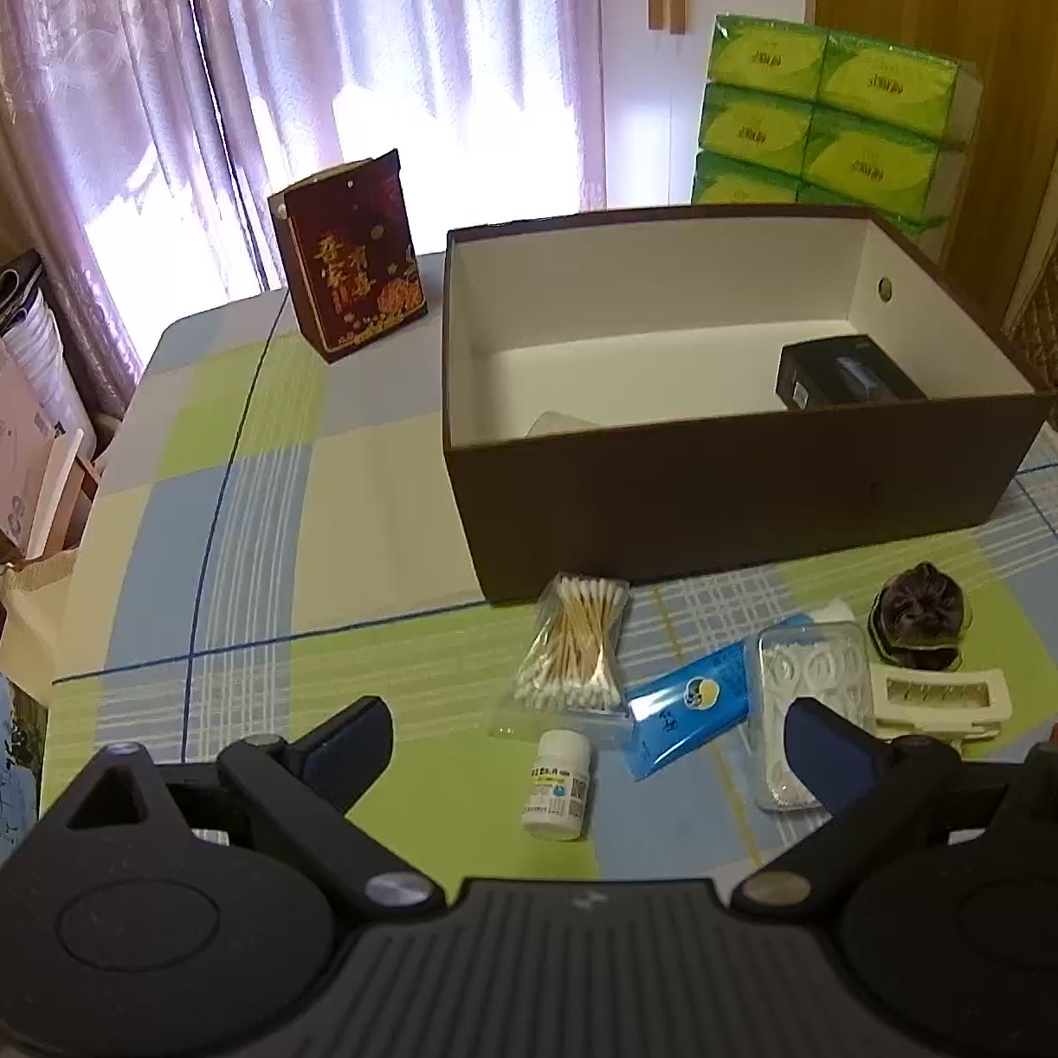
The vertical direction in the picture that takes the small white pill bottle to the brown cardboard box at [644, 324] is up.
Pushing the brown cardboard box at [644, 324] to the small white pill bottle moves it, in depth from the camera, closer
